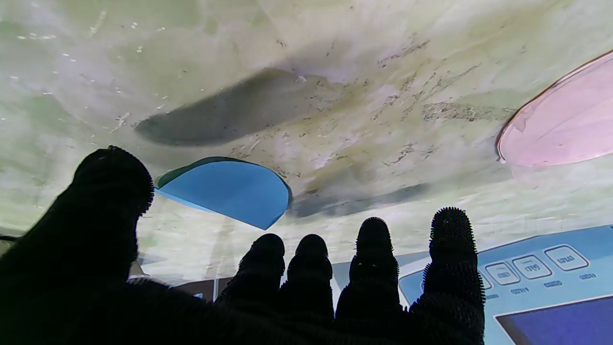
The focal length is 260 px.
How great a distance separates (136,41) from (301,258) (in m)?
0.108

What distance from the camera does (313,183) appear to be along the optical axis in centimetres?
14.3

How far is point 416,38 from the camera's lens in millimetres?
74

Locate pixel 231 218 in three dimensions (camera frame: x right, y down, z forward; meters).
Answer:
(-0.050, 0.032, 0.180)

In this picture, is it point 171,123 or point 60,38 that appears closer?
point 60,38

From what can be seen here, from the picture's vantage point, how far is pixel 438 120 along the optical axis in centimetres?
10.2

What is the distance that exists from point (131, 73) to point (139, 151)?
0.144ft

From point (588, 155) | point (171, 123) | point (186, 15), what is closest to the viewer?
point (186, 15)

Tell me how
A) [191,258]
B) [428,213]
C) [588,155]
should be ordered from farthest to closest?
[191,258] > [428,213] > [588,155]

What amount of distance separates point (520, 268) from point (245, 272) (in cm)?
37.9

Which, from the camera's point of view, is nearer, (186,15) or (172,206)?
(186,15)

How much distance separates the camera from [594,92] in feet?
0.294

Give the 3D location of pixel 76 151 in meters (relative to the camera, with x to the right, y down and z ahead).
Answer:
(-0.100, -0.009, 0.114)

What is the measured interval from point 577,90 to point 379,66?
0.073 m

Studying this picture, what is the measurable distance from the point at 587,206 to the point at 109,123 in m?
0.294

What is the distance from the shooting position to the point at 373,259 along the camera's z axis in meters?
0.117

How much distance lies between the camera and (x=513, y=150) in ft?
0.394

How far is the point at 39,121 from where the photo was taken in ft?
0.321

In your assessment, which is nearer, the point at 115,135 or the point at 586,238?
the point at 115,135

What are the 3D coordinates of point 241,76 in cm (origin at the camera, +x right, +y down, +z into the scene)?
(-2.0, -3.0, 8.3)

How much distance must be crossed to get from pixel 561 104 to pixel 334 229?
0.148 metres

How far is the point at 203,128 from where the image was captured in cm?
10.4

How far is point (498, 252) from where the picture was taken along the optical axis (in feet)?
1.153
